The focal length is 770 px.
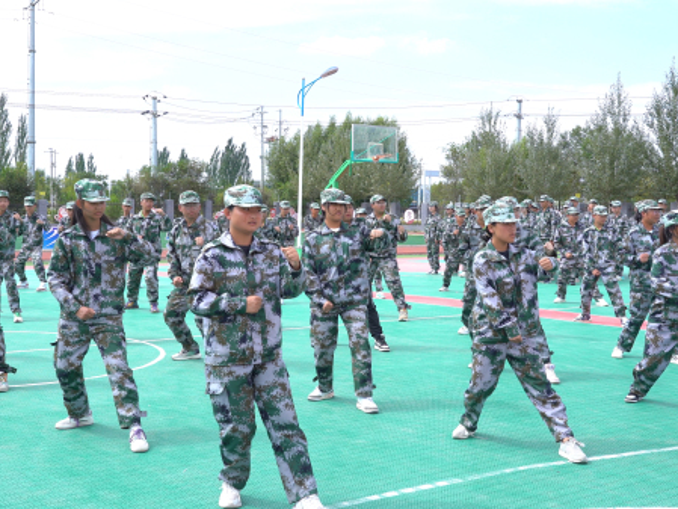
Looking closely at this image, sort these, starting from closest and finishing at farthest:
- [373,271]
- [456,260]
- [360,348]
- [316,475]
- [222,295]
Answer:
[222,295]
[316,475]
[360,348]
[373,271]
[456,260]

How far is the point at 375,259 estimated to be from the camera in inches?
540

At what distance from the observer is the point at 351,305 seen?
7309mm

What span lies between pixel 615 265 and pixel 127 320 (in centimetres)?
851

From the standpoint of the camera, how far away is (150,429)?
6.41 meters

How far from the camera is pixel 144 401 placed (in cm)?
743

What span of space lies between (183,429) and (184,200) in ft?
15.5

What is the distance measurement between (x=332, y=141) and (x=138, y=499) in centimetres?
5800

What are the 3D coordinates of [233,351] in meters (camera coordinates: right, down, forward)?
(-0.61, 0.56, 4.43)

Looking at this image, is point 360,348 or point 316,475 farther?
point 360,348

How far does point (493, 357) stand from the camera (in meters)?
6.00

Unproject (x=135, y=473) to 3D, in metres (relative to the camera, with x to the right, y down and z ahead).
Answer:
(-1.41, 1.52, 5.29)

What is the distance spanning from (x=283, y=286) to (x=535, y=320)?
2.55 metres

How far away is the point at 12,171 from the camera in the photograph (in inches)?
1693

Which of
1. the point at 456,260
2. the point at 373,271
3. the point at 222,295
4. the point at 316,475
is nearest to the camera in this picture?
the point at 222,295

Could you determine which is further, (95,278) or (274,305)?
(95,278)

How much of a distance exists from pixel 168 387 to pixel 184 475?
2861 millimetres

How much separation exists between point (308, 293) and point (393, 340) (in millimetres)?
5220

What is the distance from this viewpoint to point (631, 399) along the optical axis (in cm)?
771

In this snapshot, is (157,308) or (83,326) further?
(157,308)

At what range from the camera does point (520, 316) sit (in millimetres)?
6081

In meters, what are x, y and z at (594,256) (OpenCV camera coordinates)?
(4.45, 0.03, 13.73)

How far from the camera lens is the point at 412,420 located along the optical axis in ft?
22.6
